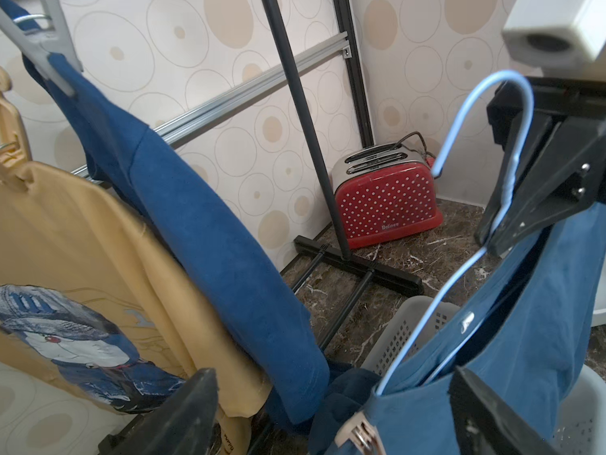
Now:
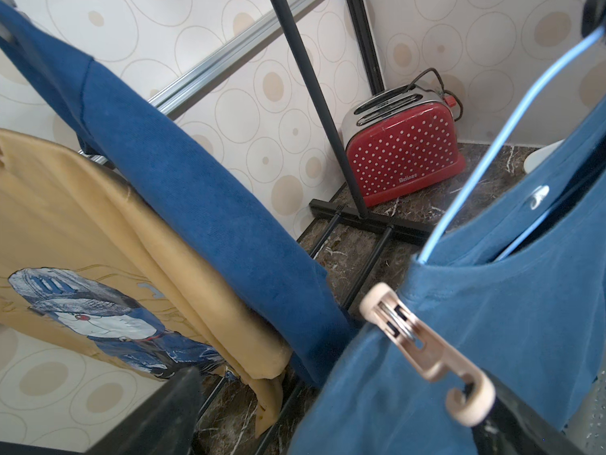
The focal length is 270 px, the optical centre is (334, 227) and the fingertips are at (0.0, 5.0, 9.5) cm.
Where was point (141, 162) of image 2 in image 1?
[171, 210]
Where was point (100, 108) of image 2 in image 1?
[146, 165]
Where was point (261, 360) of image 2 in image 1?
[240, 397]
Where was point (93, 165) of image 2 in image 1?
[116, 201]
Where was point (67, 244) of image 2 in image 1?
[64, 266]
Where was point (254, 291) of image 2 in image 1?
[250, 329]
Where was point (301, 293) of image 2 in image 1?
[289, 333]
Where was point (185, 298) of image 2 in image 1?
[176, 330]
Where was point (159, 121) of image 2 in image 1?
[191, 177]
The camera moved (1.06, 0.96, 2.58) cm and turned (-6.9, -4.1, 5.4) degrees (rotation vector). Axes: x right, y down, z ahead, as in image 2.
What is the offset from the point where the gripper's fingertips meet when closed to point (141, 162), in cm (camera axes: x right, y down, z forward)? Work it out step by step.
Match in image 1: (171, 210)
Lens distortion: small
Corrected for the turn = (171, 210) rotated by (6.9, 4.1, -5.4) degrees = (192, 193)
Shift in x = 192 - 141 = 51 px
Pixels from centre = 192 - 334 = -142 px
Depth = (focal length * move right - pixels from centre * move ahead) / shift = (270 * 1.06 - (-142) * 2.58) / 51 = (286.2 - (-366.36)) / 51 = 652.56 / 51 = 12.8 cm
Right of the camera ~ -9.2 cm
Down from the camera ~ -2.9 cm
Offset = (right, down, depth) - fingertips = (-9.2, -2.9, 12.8) - (0.0, 5.0, 9.5) = (-9.2, -7.9, 3.3) cm
Between the fingers? no
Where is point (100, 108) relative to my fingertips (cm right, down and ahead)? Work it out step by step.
Match in image 1: (146, 165)
Lens distortion: small
Corrected for the turn = (146, 165) rotated by (6.9, 4.1, -5.4) degrees = (162, 151)
Shift in x = 162 - 100 = 62 px
Pixels from centre = 162 - 334 = -172 px
Depth = (focal length * move right - pixels from centre * move ahead) / shift = (270 * 1.06 - (-172) * 2.58) / 62 = (286.2 - (-443.76)) / 62 = 729.96 / 62 = 11.8 cm
Right of the camera ~ -10.3 cm
Down from the camera ~ -4.9 cm
Offset = (right, down, depth) - fingertips = (-10.3, -4.9, 11.8) - (0.0, 5.0, 9.5) = (-10.3, -9.9, 2.3) cm
Between the fingers? no
